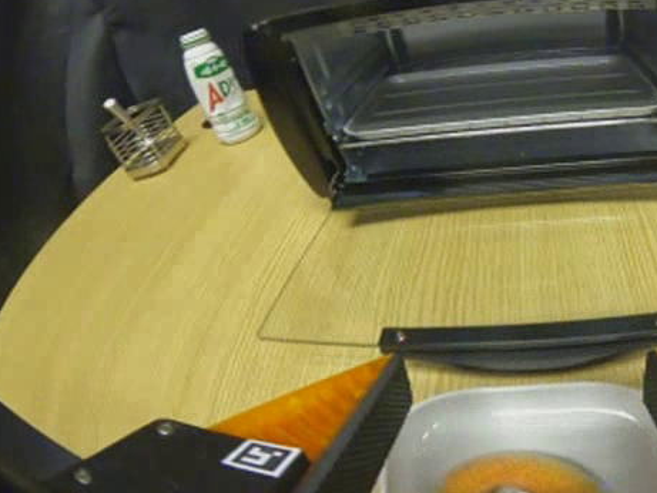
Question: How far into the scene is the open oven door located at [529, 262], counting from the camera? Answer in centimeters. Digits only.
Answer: 28.2

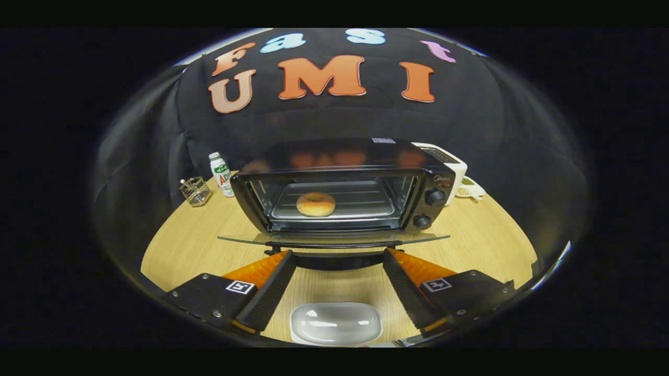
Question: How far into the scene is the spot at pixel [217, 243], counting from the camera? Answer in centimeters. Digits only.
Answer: 33.5

